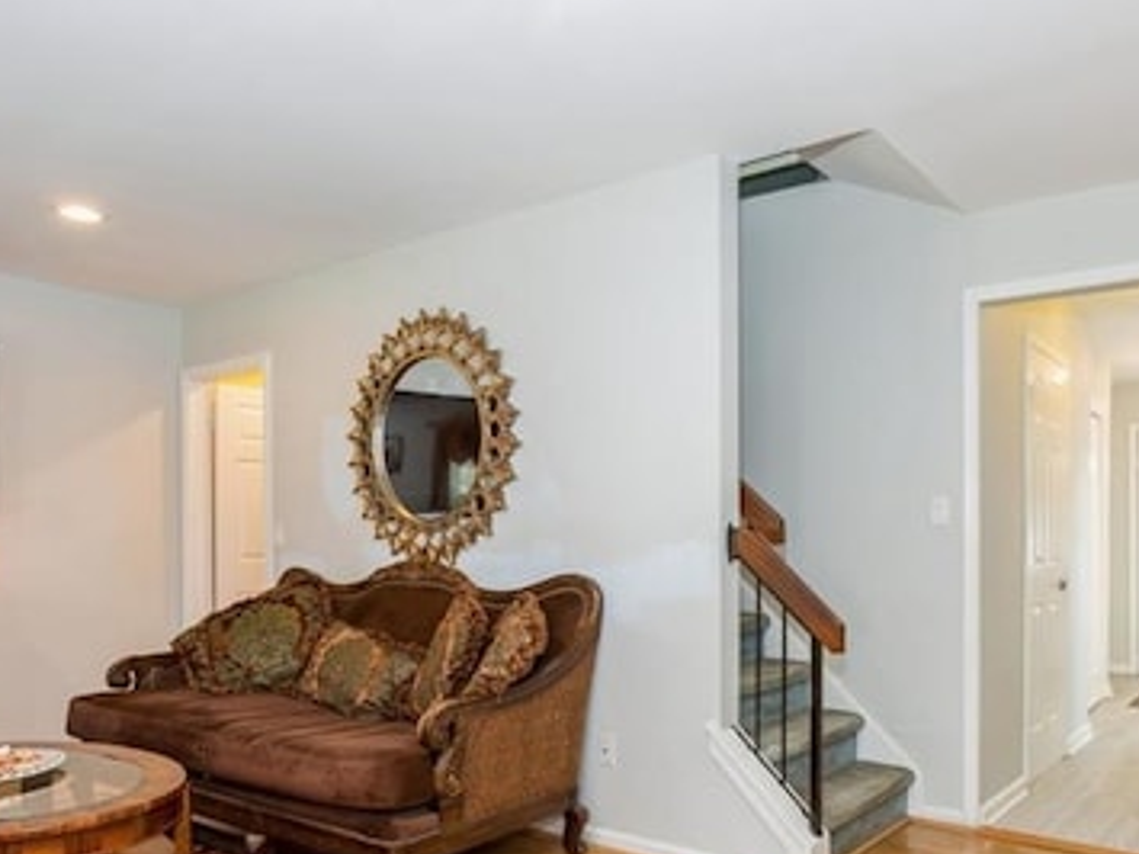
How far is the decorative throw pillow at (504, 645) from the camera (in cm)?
312.3
